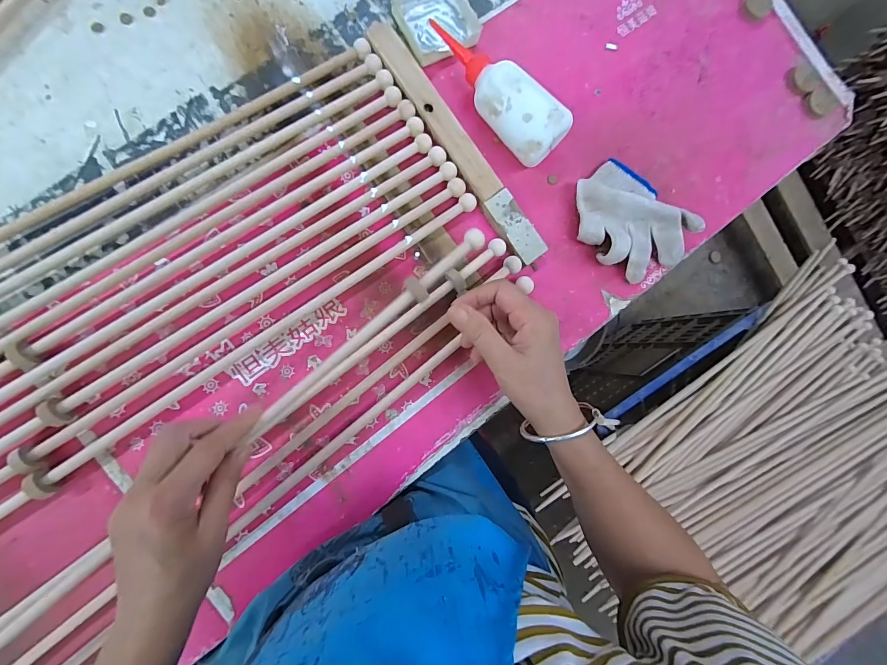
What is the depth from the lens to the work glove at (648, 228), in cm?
41.8
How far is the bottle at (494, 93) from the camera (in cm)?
39.2
